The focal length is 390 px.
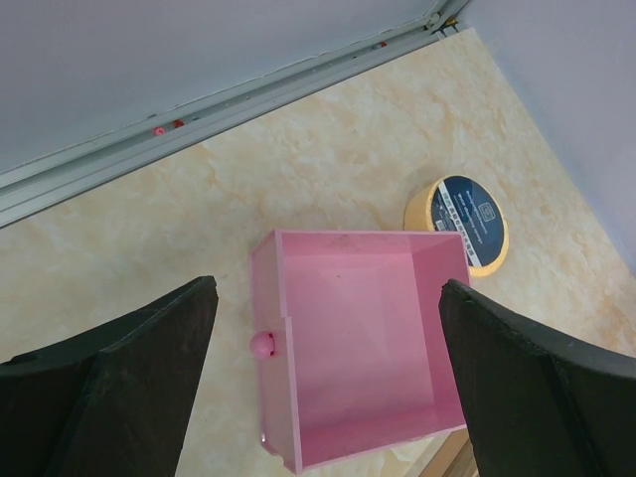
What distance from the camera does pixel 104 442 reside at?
79 mm

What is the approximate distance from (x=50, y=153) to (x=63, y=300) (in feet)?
0.44

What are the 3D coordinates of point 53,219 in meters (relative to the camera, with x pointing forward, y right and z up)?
(0.266, -0.187, 0.014)

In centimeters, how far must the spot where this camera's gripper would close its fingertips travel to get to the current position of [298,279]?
18.0

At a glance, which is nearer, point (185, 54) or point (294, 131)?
point (185, 54)

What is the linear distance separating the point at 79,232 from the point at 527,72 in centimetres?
57.0

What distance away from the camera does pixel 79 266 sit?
0.27 metres

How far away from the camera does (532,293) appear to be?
45.2 centimetres

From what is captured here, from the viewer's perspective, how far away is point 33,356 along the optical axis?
0.253 ft

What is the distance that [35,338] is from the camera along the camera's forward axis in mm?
245

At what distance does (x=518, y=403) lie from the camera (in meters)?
0.09

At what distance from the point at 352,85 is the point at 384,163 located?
9.2cm

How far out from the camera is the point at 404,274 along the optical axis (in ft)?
1.23

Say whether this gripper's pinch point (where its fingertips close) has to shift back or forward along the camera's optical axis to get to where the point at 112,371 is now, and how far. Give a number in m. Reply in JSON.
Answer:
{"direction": "back", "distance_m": 0.068}

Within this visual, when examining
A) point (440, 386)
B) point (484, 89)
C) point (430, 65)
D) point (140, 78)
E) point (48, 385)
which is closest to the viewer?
point (48, 385)

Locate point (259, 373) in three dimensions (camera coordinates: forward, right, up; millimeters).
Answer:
(297, -49, -103)

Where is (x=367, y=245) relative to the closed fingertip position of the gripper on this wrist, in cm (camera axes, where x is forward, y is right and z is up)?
(17.8, 3.6, 1.3)

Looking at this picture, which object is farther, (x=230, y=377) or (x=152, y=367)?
(x=230, y=377)

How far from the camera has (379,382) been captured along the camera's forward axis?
13.22 inches

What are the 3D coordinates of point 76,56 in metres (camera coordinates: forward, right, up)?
(0.254, -0.164, 0.121)

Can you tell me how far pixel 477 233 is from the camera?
38.2 cm

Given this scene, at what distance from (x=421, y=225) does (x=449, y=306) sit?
0.794ft

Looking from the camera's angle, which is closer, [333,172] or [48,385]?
[48,385]

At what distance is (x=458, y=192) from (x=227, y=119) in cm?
23.5

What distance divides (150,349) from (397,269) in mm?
296

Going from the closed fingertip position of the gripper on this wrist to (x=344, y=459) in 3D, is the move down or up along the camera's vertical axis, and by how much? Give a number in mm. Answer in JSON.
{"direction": "down", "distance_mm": 117}

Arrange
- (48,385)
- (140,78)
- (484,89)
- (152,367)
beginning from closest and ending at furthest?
(48,385)
(152,367)
(140,78)
(484,89)
